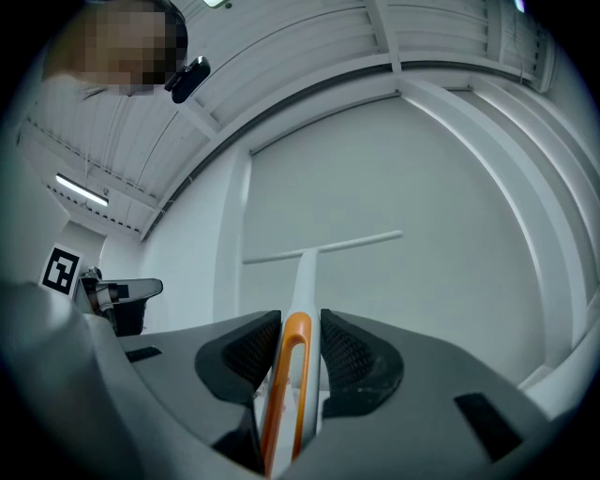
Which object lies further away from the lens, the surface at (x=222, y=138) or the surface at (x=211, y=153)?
surface at (x=211, y=153)
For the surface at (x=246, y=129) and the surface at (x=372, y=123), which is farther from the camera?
surface at (x=246, y=129)
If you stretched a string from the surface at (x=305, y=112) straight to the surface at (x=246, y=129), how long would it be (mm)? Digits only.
690
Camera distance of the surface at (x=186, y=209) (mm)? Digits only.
1243
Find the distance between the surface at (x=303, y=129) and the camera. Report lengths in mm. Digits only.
1088
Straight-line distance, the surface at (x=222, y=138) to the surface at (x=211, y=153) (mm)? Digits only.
353
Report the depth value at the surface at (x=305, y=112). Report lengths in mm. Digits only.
1030
